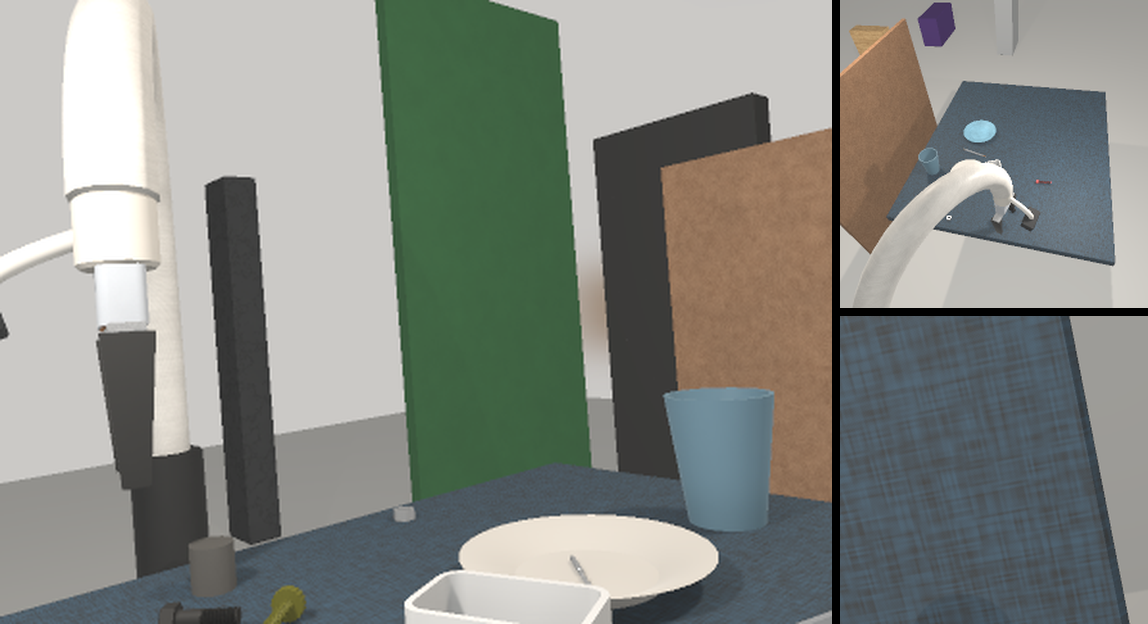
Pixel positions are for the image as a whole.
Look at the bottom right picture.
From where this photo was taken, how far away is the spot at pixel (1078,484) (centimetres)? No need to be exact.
17
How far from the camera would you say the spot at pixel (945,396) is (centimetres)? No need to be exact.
17
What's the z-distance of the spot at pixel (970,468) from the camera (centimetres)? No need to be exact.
18
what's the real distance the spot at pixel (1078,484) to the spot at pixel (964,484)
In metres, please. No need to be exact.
0.03
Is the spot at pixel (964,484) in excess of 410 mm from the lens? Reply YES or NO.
NO.
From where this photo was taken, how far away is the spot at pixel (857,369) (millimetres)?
172
